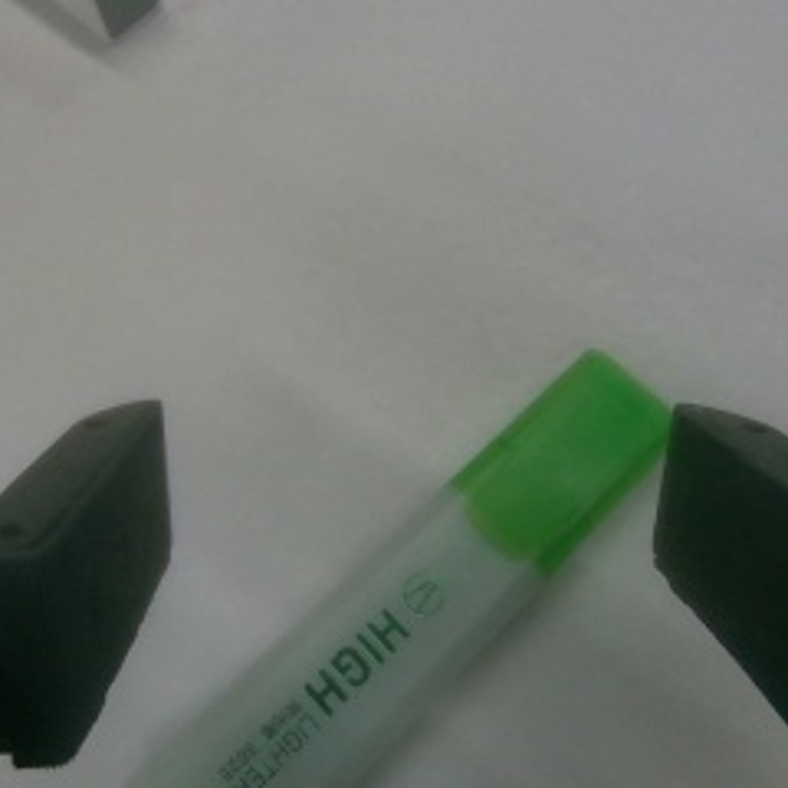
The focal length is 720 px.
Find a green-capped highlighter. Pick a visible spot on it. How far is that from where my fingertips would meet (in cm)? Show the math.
Where the fingertips would meet: pixel (403, 435), depth ≈ 11.2 cm
Green-capped highlighter: pixel (310, 714), depth ≈ 11.3 cm
Forward = object depth − fingertip depth = 11.3 − 11.2 = 0.1 cm
Right of the fingertips ≈ -1.5 cm
Down from the fingertips ≈ 4.4 cm
Distance = √(forward² + right² + down²) = √(0.1² + (-1.5)² + 4.4²) = 4.6 cm
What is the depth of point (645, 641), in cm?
13.0
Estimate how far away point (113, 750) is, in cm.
12.6
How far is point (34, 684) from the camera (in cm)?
6.4
